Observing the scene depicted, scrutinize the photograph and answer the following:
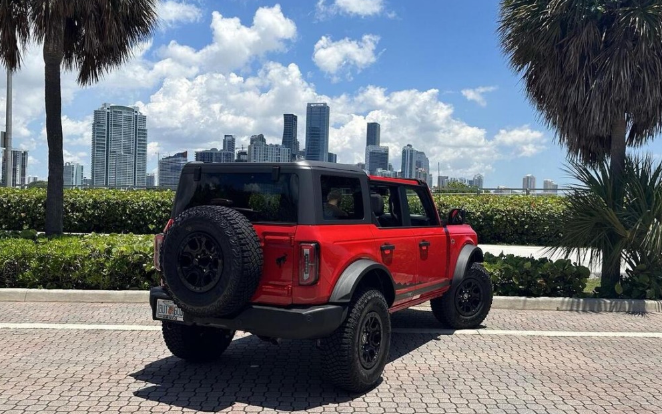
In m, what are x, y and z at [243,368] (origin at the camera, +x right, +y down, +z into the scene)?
(-0.85, 1.58, 5.43)

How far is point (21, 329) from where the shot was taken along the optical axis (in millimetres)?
6560

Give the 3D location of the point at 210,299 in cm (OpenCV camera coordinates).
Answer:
(-93, 72, 430)

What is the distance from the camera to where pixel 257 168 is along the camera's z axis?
4772 millimetres

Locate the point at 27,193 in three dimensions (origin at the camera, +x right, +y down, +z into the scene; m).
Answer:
(-9.70, -0.42, 17.75)

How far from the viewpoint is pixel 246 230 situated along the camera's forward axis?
4.27 meters

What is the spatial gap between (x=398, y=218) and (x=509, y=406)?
2.22m

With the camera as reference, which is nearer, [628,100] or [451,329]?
[451,329]

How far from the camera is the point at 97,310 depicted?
7695mm

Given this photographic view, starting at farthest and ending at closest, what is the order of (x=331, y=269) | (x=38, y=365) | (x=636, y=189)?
(x=636, y=189)
(x=38, y=365)
(x=331, y=269)

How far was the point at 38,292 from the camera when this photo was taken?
812 centimetres

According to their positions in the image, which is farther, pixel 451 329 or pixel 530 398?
pixel 451 329

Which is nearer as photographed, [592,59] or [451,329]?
[451,329]

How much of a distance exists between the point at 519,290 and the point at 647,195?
102 inches

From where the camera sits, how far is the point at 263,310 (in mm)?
4360

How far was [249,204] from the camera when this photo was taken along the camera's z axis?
4808mm

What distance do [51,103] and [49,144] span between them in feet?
2.72

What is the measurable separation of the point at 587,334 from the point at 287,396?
4241 millimetres

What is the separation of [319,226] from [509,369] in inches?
99.1

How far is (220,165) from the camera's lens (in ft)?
16.3

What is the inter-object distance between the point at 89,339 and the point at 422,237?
3.89 metres

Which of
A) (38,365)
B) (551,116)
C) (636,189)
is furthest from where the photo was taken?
(551,116)

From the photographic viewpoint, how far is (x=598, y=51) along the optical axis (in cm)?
985
